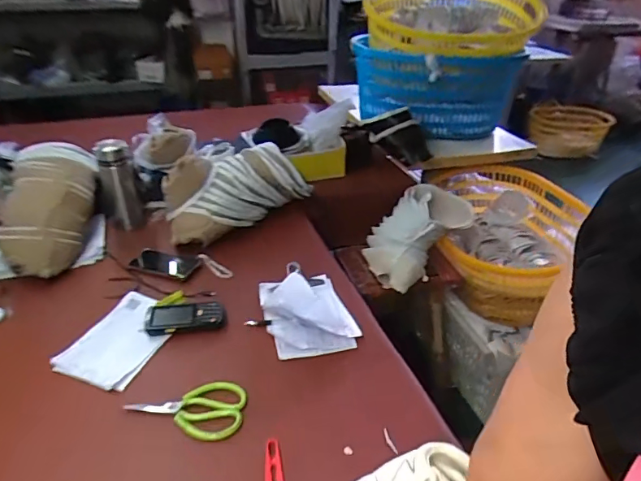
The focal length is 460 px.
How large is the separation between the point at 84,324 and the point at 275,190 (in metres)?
0.53

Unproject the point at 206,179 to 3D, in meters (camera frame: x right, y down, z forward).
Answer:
(-0.278, -0.148, 1.134)

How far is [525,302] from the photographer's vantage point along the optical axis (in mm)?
1384

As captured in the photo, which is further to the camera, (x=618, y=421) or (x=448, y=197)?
(x=448, y=197)

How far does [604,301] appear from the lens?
19.4 centimetres

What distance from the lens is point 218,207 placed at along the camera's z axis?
1108mm

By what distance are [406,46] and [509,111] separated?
60.05 inches

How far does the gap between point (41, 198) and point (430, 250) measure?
988 mm

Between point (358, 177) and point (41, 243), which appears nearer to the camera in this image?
point (41, 243)

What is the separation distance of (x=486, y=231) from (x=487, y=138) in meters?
0.32

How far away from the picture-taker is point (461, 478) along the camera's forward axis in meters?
0.57

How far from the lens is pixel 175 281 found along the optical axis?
1005 millimetres

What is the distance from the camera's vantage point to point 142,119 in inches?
79.00

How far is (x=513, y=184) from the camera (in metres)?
1.57

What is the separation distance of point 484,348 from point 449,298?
0.578ft

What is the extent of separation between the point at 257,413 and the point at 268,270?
0.30m

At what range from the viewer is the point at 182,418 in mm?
727

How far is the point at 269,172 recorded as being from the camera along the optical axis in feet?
3.95

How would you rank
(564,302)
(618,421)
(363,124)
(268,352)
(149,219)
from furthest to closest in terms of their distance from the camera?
(363,124), (149,219), (268,352), (564,302), (618,421)

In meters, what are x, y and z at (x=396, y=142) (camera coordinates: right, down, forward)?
(0.248, -0.321, 1.524)

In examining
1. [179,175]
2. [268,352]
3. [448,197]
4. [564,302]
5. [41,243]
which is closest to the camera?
[564,302]

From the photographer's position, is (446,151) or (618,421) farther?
(446,151)

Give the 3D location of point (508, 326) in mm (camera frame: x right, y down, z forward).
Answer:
(570, 260, 1411)
